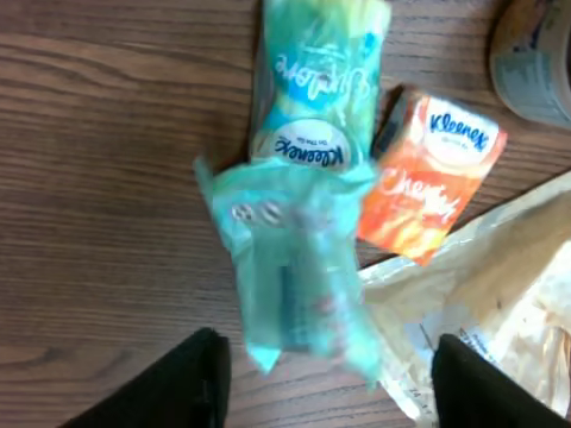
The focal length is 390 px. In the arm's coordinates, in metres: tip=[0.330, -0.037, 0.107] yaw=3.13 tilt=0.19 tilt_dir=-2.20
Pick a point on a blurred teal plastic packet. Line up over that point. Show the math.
Blurred teal plastic packet: pixel (292, 268)
Where the gripper would land: (310, 257)
Offset right in the image: about -0.007 m
Offset up in the image: about -0.006 m
Image right, in the arm's axes = (cos(yaw), sin(yaw)) = (cos(3.13), sin(3.13)) = (-1.000, 0.012)
Image up, in the arm's axes = (-sin(yaw), cos(yaw)) = (-0.012, -1.000)
Move = offset right * image right + offset up * image up = -0.007 * (-1.000, 0.012) + (-0.006) * (-0.012, -1.000) = (0.007, 0.006) m
New position = tip + move = (0.330, -0.037) + (0.007, 0.006) = (0.337, -0.031) m
Distance to move = sqrt(0.007^2 + 0.006^2) = 0.009 m
Lined up before moving (within 0.02 m)? 0.009 < 0.02, so yes
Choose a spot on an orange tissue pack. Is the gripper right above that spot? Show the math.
Orange tissue pack: pixel (430, 178)
Where the gripper would land: (310, 257)
Offset right in the image: about 0.056 m
Offset up in the image: about 0.025 m
Image right, in the arm's axes = (cos(yaw), sin(yaw)) = (cos(3.13), sin(3.13)) = (-1.000, 0.012)
Image up, in the arm's axes = (-sin(yaw), cos(yaw)) = (-0.012, -1.000)
Move = offset right * image right + offset up * image up = 0.056 * (-1.000, 0.012) + 0.025 * (-0.012, -1.000) = (-0.056, -0.024) m
New position = tip + move = (0.330, -0.037) + (-0.056, -0.024) = (0.274, -0.061) m
Distance to move = sqrt((-0.056)^2 + (-0.024)^2) = 0.061 m
Lined up (within 0.02 m)? 0.061 >= 0.02, so no
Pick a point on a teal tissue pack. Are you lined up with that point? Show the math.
Teal tissue pack: pixel (317, 82)
Where the gripper would land: (310, 257)
Offset right in the image: about 0.004 m
Offset up in the image: about 0.065 m
Image right, in the arm's axes = (cos(yaw), sin(yaw)) = (cos(3.13), sin(3.13)) = (-1.000, 0.012)
Image up, in the arm's axes = (-sin(yaw), cos(yaw)) = (-0.012, -1.000)
Move = offset right * image right + offset up * image up = 0.004 * (-1.000, 0.012) + 0.065 * (-0.012, -1.000) = (-0.005, -0.065) m
New position = tip + move = (0.330, -0.037) + (-0.005, -0.065) = (0.325, -0.102) m
Distance to move = sqrt((-0.005)^2 + (-0.065)^2) = 0.065 m
Lined up (within 0.02 m)? 0.065 >= 0.02, so no
